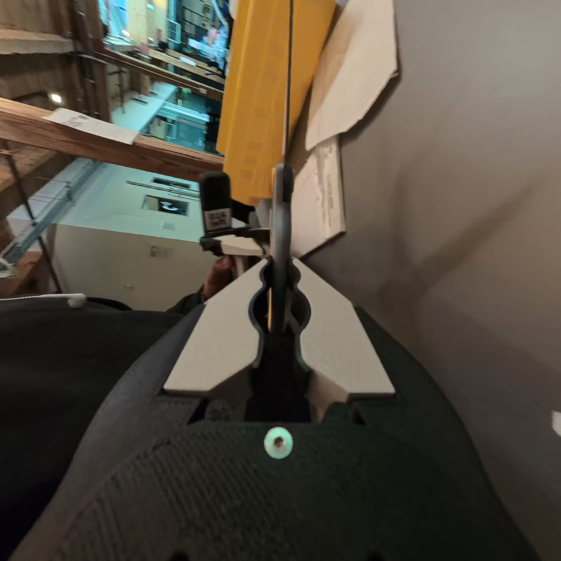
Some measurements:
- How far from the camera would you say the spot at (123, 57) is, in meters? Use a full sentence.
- Along the camera's viewing axis, the spot at (123, 57) is 4.424 m out.
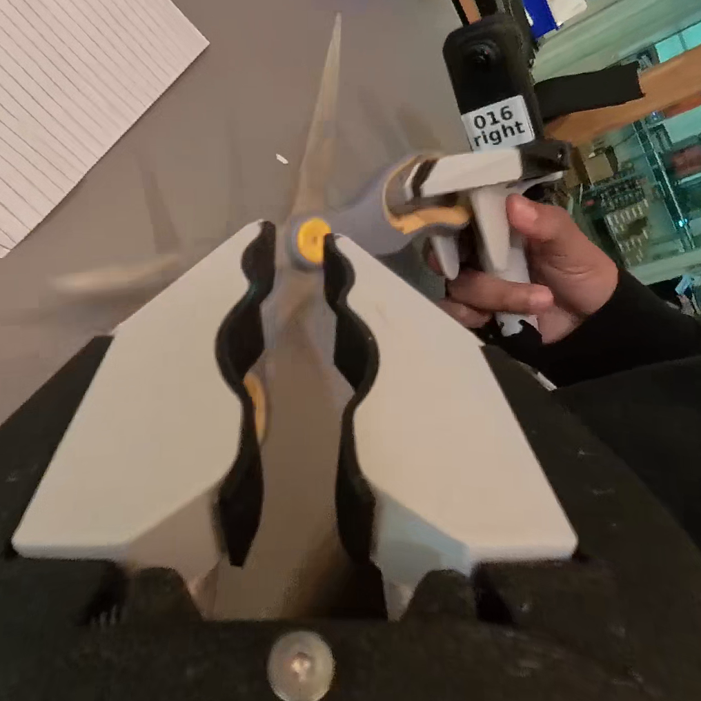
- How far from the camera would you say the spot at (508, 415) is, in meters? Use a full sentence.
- Along the camera's viewing axis, the spot at (508, 415) is 0.085 m out.
